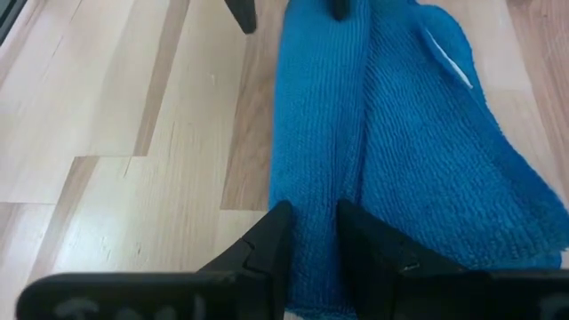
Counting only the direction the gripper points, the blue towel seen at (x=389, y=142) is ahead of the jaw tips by 0.5 inches.
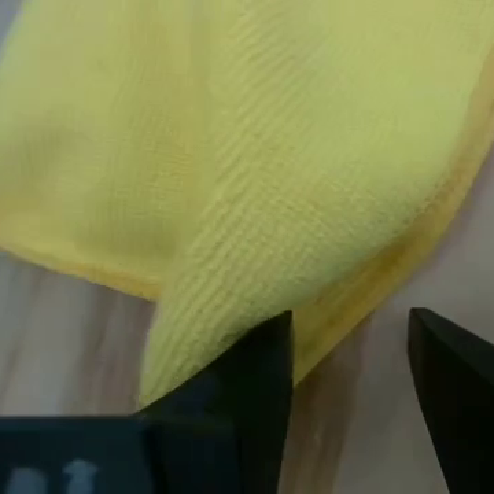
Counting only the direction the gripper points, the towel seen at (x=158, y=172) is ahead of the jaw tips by 1.1 inches.
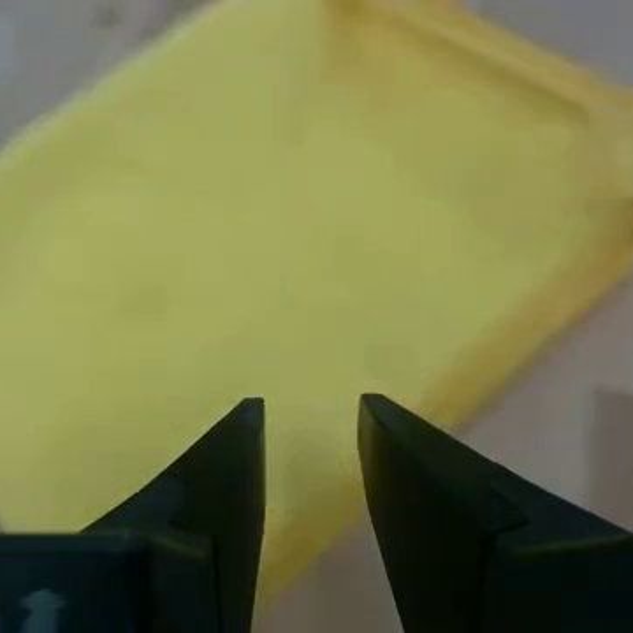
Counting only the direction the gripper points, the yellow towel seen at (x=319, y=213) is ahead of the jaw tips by 2.5 inches.
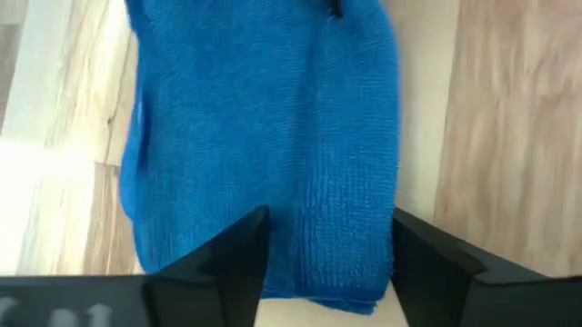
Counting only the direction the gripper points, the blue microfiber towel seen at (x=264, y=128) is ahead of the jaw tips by 0.5 inches.
